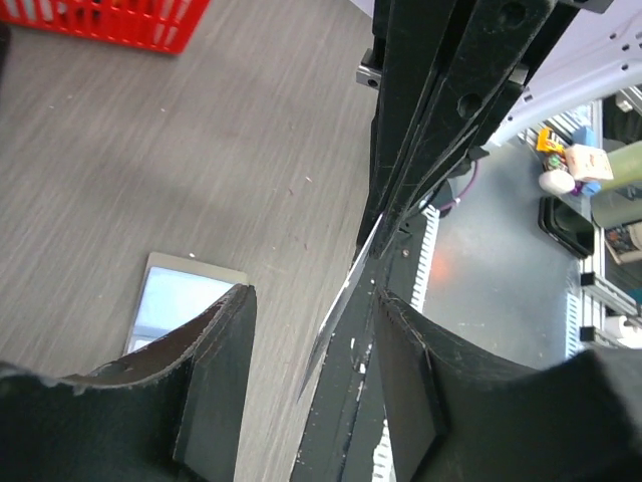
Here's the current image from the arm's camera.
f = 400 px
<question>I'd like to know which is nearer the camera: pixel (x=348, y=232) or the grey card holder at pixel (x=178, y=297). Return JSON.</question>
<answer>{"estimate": "grey card holder at pixel (x=178, y=297)"}</answer>
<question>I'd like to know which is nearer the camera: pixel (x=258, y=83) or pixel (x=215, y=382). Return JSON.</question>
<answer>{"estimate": "pixel (x=215, y=382)"}</answer>
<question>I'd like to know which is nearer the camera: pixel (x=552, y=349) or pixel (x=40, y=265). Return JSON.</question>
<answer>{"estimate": "pixel (x=40, y=265)"}</answer>
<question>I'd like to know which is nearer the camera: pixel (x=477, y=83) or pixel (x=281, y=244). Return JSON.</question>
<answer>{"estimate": "pixel (x=477, y=83)"}</answer>
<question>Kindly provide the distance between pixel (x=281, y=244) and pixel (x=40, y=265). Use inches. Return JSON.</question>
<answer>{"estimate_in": 9.6}</answer>
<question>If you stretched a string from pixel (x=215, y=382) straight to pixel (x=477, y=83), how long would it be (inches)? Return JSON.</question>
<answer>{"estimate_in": 5.1}</answer>
